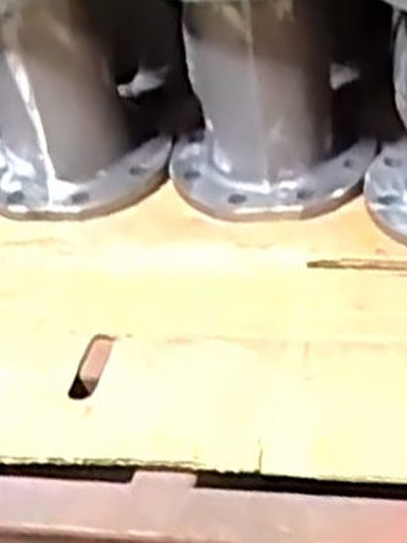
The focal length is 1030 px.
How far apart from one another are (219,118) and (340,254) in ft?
0.67

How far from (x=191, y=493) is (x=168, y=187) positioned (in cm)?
43.0

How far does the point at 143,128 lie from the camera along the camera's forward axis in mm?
1223

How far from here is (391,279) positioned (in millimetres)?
997

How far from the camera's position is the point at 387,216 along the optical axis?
104.5 cm

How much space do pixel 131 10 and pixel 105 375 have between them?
0.44m

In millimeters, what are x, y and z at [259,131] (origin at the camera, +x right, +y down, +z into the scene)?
(59, -142, 1088)

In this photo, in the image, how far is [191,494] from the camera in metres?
0.79

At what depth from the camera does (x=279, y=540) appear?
746 millimetres

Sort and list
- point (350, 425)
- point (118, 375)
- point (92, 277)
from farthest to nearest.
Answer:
point (92, 277), point (118, 375), point (350, 425)

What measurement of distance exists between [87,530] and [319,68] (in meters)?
0.55

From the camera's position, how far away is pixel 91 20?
115.6cm

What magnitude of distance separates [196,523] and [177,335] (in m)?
0.22

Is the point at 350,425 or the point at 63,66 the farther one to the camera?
the point at 63,66

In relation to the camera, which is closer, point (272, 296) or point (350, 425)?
point (350, 425)

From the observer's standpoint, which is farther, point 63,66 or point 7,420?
point 63,66

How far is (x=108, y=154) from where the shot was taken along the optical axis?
3.719ft

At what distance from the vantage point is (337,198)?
1.05m

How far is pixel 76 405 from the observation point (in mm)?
879

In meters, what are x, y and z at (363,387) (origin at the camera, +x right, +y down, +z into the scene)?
(0.132, 0.095, 0.848)

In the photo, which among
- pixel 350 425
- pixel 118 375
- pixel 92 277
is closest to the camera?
pixel 350 425

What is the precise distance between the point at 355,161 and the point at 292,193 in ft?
0.29

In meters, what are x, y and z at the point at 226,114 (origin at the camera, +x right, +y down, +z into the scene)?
(0.025, -0.161, 1.106)
